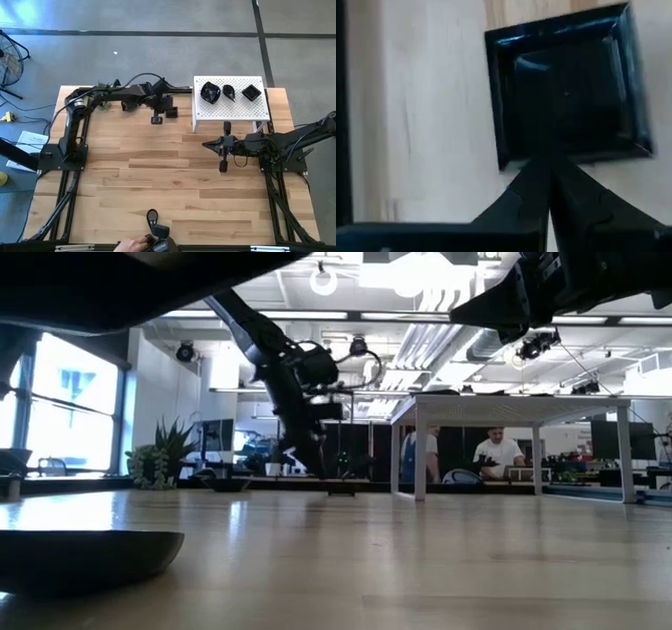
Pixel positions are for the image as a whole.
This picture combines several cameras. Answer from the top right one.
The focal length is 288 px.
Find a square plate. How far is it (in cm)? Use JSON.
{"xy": [566, 86], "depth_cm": 11.9}
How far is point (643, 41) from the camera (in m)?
0.11
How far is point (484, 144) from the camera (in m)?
0.13
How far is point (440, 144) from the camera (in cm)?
13.2
